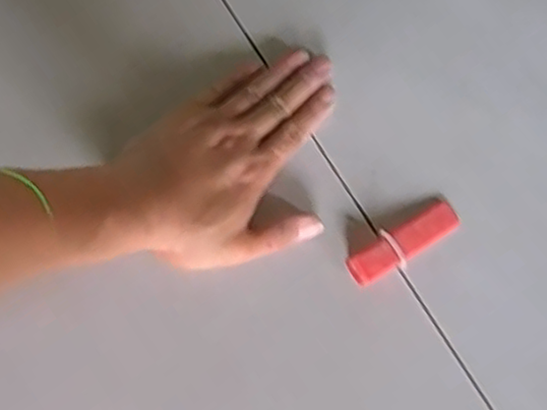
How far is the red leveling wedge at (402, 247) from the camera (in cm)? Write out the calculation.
Opposite edges: (349, 273), (453, 209)
Real size ≈ 8.4 cm
Size in the image = √((453 − 349)² + (273 − 209)²) = 122 px
Focal length ≈ 680 px
Distance = focal length × real size / size in the image = 680 × 8.4 / 122 = 46.8 cm
